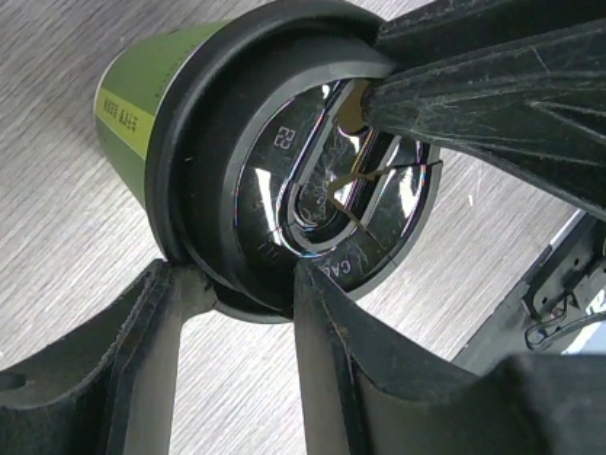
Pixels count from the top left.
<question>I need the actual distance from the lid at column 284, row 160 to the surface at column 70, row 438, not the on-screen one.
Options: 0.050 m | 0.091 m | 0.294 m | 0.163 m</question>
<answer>0.091 m</answer>
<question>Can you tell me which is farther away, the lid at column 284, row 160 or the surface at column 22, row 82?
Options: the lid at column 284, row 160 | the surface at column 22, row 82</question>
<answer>the surface at column 22, row 82</answer>
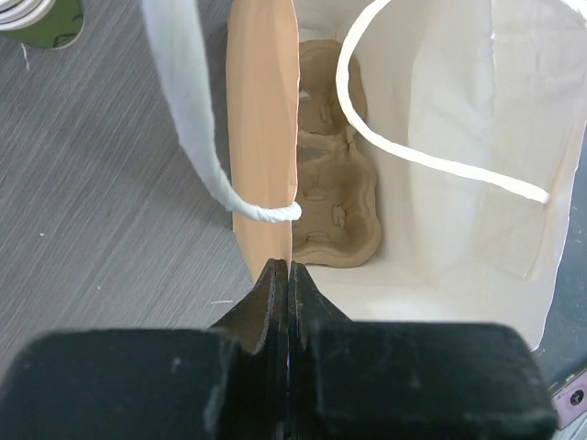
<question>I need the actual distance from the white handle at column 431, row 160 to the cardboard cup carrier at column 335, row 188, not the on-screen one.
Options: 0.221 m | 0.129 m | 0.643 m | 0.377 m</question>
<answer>0.129 m</answer>
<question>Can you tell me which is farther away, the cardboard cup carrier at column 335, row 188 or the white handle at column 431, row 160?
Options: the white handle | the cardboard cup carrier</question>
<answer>the cardboard cup carrier</answer>
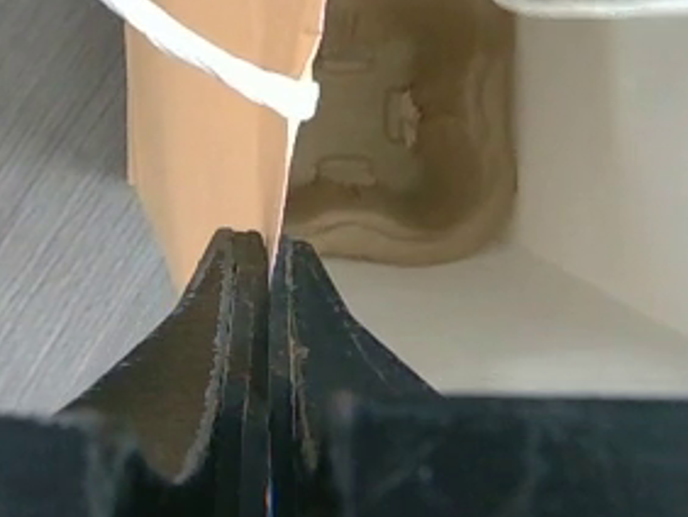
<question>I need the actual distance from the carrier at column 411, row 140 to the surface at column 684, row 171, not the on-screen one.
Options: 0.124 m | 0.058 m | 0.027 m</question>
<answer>0.124 m</answer>
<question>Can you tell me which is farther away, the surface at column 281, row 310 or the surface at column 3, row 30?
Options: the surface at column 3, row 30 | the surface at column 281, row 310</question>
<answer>the surface at column 3, row 30</answer>
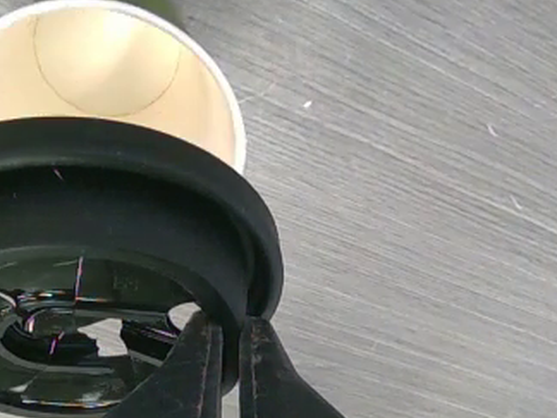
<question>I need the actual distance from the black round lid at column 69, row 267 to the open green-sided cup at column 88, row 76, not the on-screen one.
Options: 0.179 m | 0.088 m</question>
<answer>0.179 m</answer>
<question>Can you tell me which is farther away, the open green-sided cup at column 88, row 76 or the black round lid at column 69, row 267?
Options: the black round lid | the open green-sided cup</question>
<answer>the open green-sided cup</answer>
